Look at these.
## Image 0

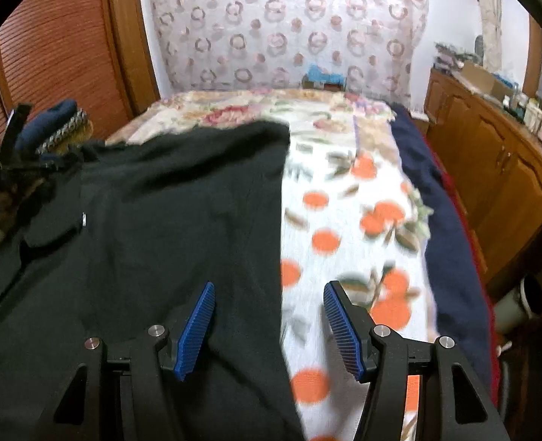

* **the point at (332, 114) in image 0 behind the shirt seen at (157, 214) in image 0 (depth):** 70 centimeters.
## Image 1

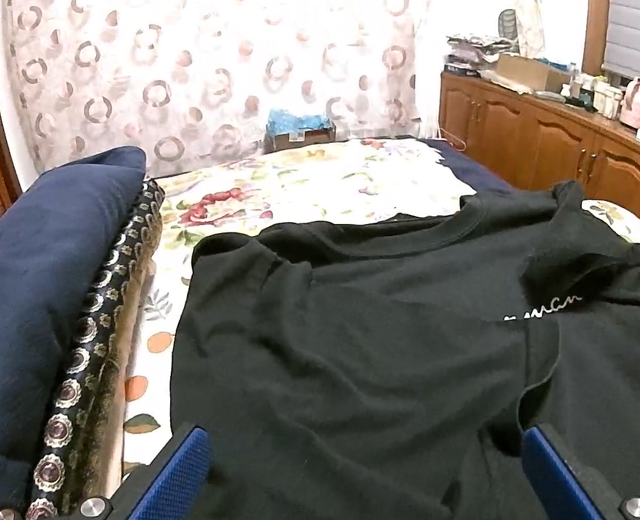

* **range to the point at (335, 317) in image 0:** 9 centimeters.
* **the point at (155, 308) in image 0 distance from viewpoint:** 13 centimeters.
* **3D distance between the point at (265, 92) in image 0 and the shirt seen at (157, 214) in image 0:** 114 centimeters.
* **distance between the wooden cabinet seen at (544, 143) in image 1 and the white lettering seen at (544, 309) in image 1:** 149 centimeters.
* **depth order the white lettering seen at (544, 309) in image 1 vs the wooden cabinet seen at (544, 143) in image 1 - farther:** The wooden cabinet.
